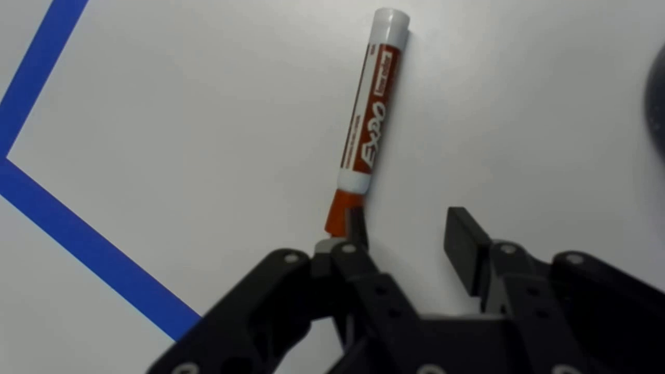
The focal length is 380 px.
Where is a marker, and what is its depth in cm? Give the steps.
Pixel: (388, 34)
Edges: (351, 120), (383, 127)
Apparent size = sqrt((383 - 351)**2 + (127 - 120)**2) = 33 px
Actual size ~ 1.7 cm
Depth = focal length * actual size / apparent size = 380 * 1.7 / 33 = 19.6 cm
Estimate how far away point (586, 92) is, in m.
0.183
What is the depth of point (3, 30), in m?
0.254
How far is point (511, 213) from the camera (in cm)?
19.1
